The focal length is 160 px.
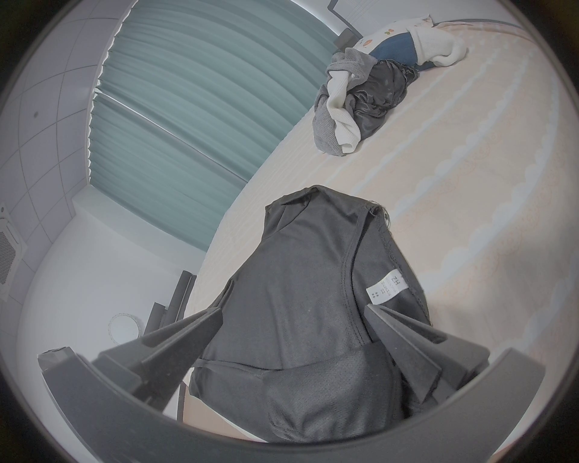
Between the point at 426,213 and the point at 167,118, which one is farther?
the point at 167,118

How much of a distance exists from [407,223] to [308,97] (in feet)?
5.171

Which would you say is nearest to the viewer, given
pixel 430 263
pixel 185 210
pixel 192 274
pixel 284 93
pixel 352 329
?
pixel 430 263

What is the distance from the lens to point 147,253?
1859 millimetres

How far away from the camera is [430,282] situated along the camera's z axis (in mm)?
90

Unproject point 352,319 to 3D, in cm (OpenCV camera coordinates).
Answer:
(5.7, 7.9, 12.2)

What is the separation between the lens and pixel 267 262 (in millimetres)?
294

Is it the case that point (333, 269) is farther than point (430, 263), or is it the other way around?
point (333, 269)

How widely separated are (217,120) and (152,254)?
6.917 feet

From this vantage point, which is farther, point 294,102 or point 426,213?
point 294,102

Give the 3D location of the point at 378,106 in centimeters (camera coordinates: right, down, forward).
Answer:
(15.8, -22.0, 20.7)

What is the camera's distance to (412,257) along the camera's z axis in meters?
0.111

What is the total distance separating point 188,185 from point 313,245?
205.0 cm

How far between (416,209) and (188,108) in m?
1.876

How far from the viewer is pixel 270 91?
1096mm

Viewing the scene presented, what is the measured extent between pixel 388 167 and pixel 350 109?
0.152 metres

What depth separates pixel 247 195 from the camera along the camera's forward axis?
989 millimetres

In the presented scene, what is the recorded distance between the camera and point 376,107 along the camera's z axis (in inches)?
8.08

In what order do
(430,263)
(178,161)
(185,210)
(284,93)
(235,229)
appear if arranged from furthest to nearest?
(185,210) → (178,161) → (284,93) → (235,229) → (430,263)

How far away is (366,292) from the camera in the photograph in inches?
4.96

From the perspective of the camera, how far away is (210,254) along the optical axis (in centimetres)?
106.3

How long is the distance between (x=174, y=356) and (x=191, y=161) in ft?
6.518

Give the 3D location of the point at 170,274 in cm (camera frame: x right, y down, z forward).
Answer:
(-182.1, 66.1, 200.6)
